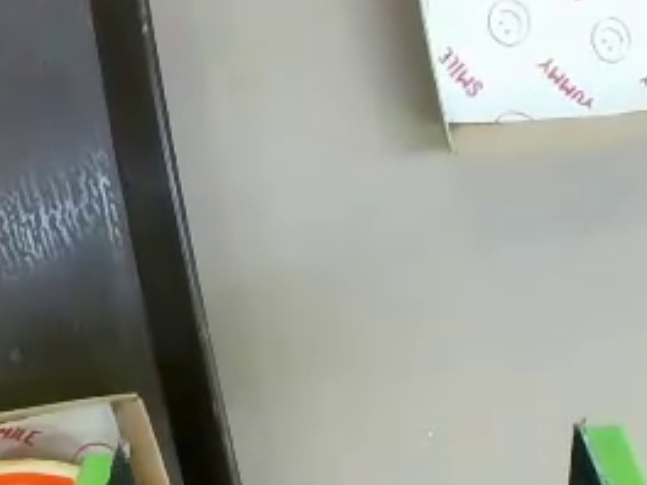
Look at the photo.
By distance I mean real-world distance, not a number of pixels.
A straight line from point 202,402 to point 111,349 would be 36 mm long.
The direct distance between point 106,84 and point 461,140 works out to 128 mm.
The straight-line distance between point 8,229 and point 165,77 is 74 mm.
